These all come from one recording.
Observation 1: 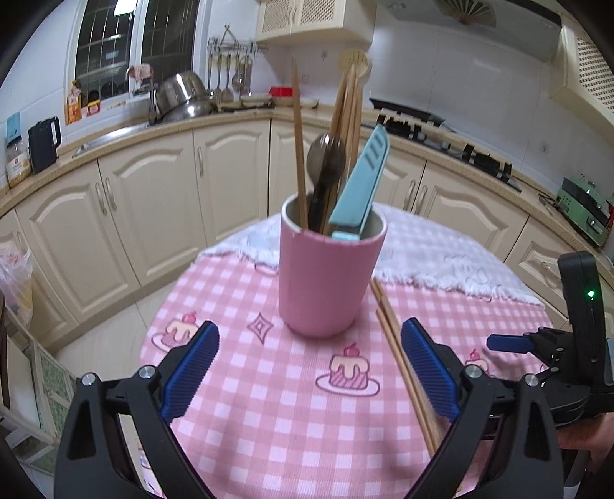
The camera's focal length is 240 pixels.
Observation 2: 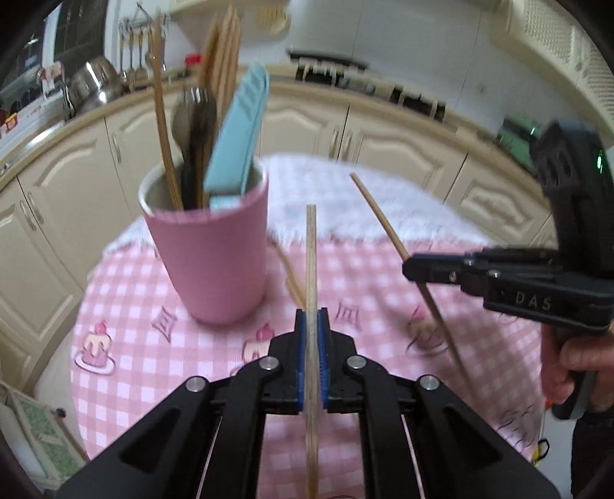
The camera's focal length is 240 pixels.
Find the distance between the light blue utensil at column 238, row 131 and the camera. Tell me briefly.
Approximately 137 mm.
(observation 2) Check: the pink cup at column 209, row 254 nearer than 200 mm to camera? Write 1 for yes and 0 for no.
1
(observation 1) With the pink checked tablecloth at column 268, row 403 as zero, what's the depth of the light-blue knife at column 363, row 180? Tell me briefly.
31 mm.
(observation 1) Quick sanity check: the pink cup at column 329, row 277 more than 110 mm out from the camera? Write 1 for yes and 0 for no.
1
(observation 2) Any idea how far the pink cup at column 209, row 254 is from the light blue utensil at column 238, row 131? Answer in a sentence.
The distance is about 85 mm.
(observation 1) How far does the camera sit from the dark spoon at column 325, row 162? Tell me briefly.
Looks like 191 mm.
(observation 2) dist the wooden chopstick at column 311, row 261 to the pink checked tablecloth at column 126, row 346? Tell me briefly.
approx 170 mm
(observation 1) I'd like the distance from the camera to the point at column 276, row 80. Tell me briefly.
1476 mm, roughly.
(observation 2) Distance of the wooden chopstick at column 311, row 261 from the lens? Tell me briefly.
Around 145 mm.
